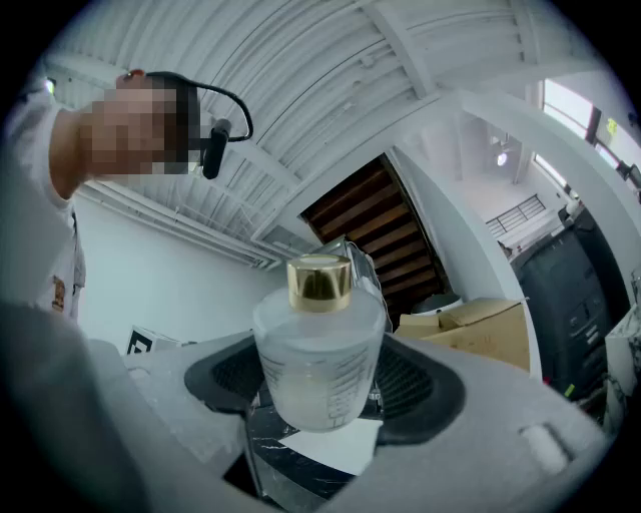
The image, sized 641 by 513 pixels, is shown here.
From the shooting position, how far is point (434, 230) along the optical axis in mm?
1672

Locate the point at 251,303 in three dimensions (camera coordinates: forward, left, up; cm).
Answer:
(227.0, 114.1, -78.1)

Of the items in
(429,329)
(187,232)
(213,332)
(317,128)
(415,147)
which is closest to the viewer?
(429,329)

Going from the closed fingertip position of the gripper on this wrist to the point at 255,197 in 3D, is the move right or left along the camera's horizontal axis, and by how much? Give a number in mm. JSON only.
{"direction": "left", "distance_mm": 887}

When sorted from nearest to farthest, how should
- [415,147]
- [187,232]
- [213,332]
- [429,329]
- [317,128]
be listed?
[429,329] < [415,147] < [317,128] < [213,332] < [187,232]

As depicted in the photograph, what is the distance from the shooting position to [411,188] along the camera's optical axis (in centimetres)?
176.4

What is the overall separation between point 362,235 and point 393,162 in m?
1.04

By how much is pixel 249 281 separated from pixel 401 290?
2534 mm

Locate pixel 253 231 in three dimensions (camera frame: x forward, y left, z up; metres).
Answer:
(2.253, 1.076, 0.364)

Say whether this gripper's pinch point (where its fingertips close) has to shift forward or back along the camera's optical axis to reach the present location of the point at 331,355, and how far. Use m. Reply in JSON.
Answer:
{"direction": "back", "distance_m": 0.057}

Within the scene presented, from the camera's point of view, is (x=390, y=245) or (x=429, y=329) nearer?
(x=429, y=329)

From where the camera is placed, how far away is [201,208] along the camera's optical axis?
1.83 m

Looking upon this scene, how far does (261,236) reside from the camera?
219.4cm

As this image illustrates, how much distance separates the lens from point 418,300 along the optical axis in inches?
87.21

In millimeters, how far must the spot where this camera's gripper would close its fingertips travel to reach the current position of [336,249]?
1212

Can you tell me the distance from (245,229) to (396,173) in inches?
92.38

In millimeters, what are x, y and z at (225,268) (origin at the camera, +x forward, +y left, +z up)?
(2224, 1570, -212)

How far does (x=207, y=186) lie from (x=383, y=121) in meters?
2.14

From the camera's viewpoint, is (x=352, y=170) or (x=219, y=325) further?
(x=219, y=325)

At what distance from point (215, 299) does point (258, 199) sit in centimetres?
154.8

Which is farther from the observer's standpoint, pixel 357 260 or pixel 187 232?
pixel 187 232

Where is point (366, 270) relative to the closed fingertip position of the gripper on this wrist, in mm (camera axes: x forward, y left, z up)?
(1244, -408, -84)

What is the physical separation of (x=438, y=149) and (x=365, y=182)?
993 mm

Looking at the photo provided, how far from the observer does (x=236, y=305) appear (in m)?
2.08

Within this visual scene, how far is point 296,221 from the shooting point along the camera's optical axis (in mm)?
2041

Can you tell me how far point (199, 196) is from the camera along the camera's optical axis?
5.458 ft

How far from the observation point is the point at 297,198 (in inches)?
67.87
